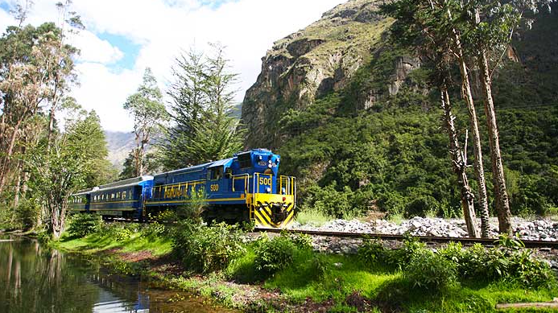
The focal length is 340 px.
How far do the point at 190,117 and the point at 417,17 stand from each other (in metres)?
18.4

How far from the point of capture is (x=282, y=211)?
14865 mm

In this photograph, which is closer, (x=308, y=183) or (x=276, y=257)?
(x=276, y=257)

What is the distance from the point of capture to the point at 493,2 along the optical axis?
37.9 ft

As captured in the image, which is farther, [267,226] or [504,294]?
[267,226]

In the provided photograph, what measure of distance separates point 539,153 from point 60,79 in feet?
138

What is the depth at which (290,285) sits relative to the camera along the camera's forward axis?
321 inches

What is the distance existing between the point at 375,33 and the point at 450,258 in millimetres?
63860

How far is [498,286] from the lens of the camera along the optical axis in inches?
227

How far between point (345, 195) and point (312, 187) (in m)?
4.30

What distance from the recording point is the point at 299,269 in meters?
8.48

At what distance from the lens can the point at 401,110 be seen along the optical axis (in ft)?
134

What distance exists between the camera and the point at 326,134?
44595 mm

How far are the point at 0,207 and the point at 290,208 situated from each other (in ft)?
99.1

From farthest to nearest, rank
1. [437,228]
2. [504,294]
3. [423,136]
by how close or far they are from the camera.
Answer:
[423,136] > [437,228] > [504,294]

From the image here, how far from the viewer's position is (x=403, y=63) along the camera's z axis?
150ft

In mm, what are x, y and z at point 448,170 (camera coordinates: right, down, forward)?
(13660, 1112, 26589)

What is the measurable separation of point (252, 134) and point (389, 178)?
44.3 metres

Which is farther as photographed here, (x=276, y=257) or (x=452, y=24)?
(x=452, y=24)

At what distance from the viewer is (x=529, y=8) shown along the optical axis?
12.0 metres

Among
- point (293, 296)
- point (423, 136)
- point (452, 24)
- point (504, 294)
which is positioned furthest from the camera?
point (423, 136)

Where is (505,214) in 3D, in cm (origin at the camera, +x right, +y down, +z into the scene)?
(668, 171, 968)

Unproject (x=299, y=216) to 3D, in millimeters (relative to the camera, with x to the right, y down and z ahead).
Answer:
(1234, 3666, 20254)
